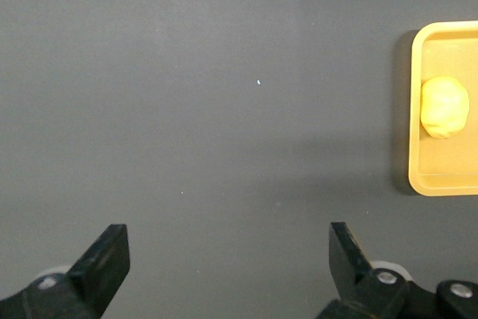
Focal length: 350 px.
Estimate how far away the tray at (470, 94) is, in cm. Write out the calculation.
True size: about 26.2 cm
Opposite edges: (470, 21), (470, 194)
Size in the image = 194 - 21 = 173 px
Depth = focal length * true size / size in the image = 350 * 26.2 / 173 = 53.0 cm
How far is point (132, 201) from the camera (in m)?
0.57
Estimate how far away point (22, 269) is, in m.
0.59
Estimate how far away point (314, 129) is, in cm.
54.8
